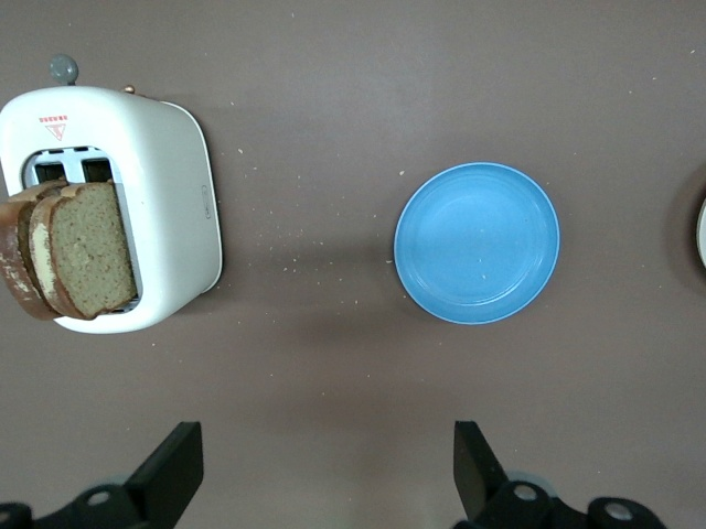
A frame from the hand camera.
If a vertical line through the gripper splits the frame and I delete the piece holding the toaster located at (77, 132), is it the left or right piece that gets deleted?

left

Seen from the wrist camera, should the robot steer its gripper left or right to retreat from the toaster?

right

